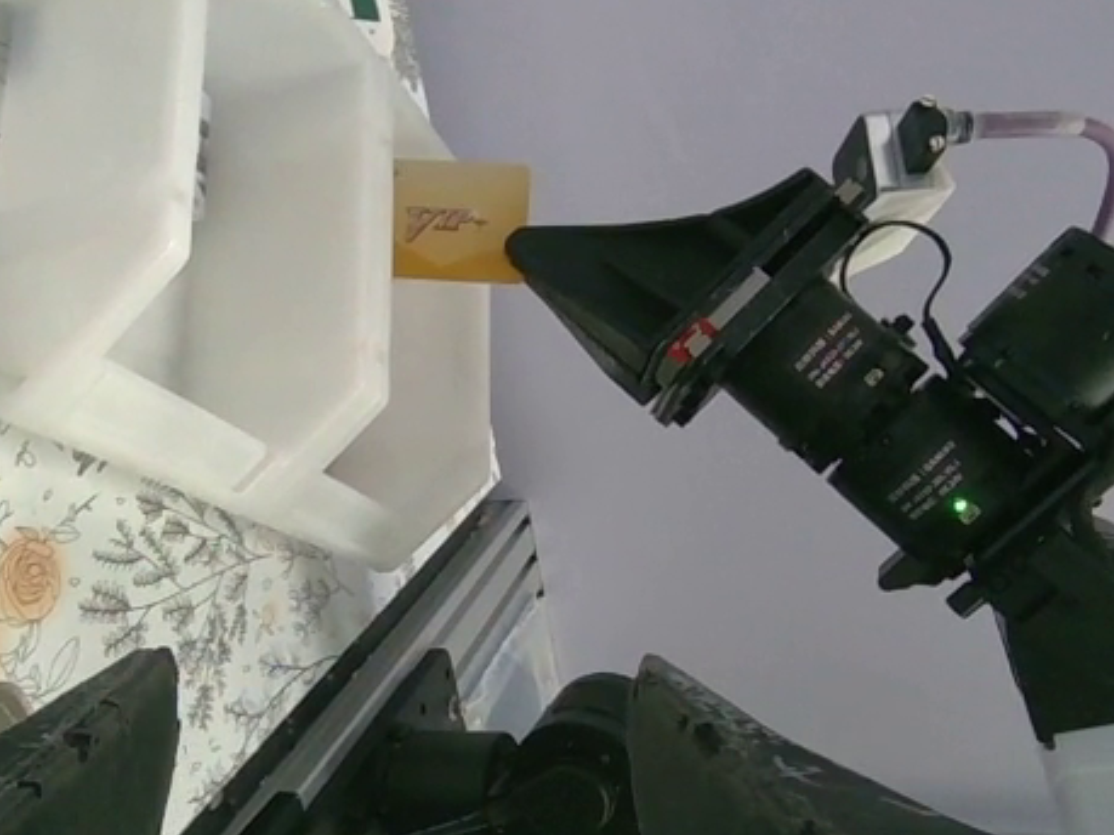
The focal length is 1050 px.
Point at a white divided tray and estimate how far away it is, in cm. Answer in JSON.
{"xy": [214, 348], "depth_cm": 39.6}
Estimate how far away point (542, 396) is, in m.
0.744
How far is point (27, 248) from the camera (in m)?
0.293
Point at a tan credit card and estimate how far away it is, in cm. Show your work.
Pixel: (459, 197)
Endpoints: (459, 280), (464, 164)
Size in the image = √((464 - 459)² + (280 - 164)²) = 116 px
Physical size ≈ 5.0 cm
Depth = focal length · physical size / size in the image = 1050 · 5.0 / 116 = 45.3 cm
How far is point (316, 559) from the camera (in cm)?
48.9
